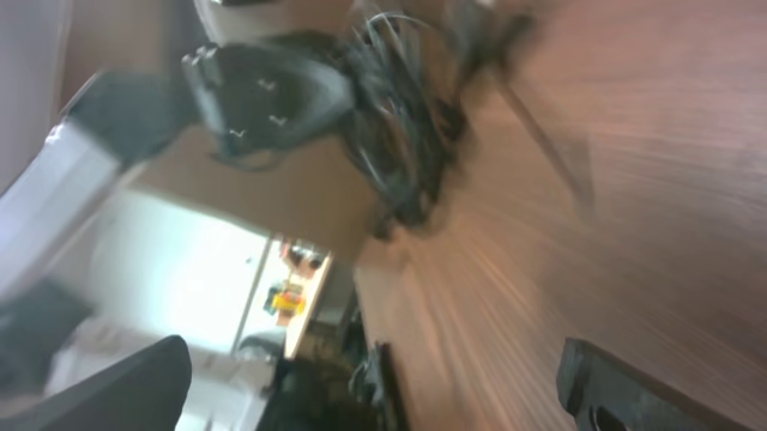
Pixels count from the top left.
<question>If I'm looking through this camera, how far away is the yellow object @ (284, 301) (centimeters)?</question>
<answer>242 cm.</answer>
